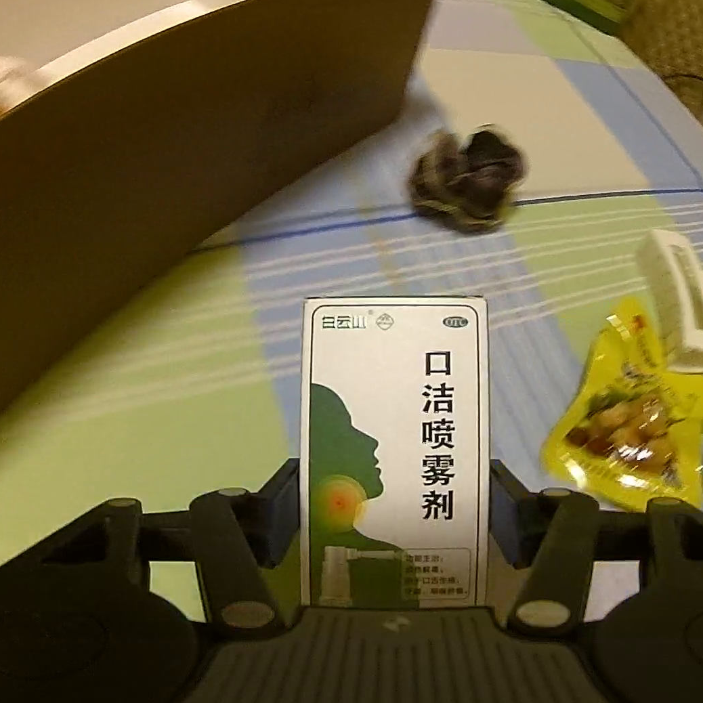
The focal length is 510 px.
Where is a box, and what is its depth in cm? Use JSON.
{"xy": [395, 444], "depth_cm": 13.5}
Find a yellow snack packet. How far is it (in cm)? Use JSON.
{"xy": [628, 438], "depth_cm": 21.0}
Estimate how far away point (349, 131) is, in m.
0.268
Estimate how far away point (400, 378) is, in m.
0.138
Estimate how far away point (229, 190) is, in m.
0.218
